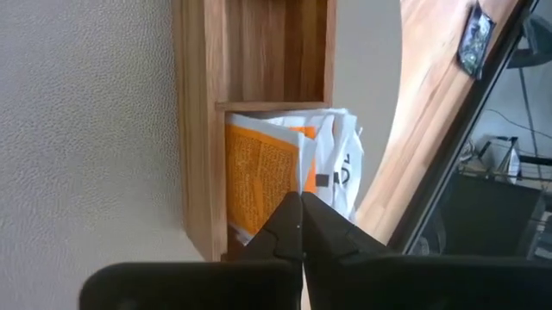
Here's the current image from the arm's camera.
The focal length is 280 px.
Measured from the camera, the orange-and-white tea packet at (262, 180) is 0.126 m away.
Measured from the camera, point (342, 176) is 0.145 m away.
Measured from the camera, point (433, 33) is 0.298 m away.
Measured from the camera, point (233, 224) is 0.140 m away.
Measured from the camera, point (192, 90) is 0.137 m away.
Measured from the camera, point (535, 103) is 2.907 m away.
